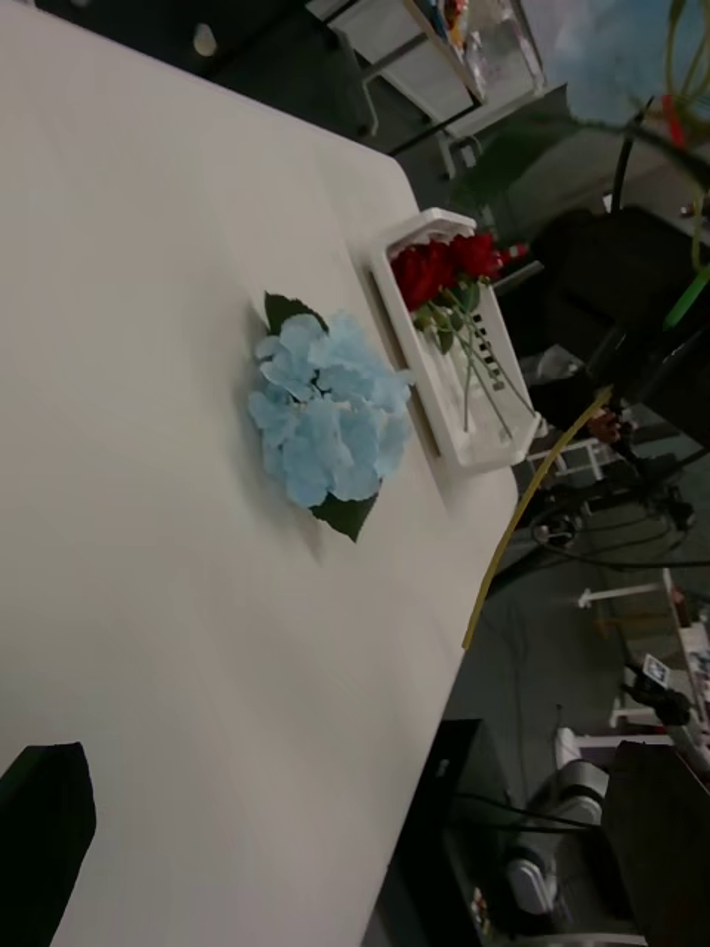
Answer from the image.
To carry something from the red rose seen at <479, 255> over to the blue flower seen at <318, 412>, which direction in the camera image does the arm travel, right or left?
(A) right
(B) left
B
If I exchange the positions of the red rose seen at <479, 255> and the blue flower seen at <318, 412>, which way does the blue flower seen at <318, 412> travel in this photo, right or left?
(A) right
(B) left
A
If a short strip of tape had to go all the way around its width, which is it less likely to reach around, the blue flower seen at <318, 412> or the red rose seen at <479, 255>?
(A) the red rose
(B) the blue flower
B
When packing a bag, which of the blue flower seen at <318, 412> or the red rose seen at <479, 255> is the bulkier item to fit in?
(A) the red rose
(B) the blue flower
B
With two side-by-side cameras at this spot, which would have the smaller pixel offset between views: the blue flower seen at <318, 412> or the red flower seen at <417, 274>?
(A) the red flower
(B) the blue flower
A
